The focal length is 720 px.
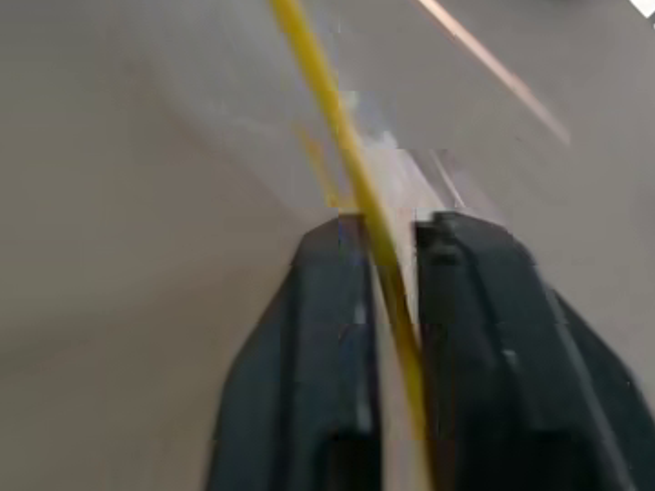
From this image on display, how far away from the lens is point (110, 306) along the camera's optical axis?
0.619 feet

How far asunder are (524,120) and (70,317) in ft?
0.875

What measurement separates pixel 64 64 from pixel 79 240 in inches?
2.55

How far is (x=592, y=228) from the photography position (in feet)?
1.139

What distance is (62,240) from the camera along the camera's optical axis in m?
0.191

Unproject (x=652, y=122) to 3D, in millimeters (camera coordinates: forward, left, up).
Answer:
(457, -212, 80)

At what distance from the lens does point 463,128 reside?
0.334 m

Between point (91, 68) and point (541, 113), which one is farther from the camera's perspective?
point (541, 113)

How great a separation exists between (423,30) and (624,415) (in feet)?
1.076

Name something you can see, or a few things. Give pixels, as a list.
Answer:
- strip (286, 15)

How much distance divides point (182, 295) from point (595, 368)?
0.487ft

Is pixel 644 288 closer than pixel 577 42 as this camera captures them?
Yes

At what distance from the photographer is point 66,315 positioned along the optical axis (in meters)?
0.181

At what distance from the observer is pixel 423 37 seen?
362 millimetres

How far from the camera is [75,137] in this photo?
210mm

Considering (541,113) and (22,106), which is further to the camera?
(541,113)

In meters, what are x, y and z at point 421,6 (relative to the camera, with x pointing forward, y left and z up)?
(0.380, -0.052, 0.131)

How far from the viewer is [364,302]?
75 mm
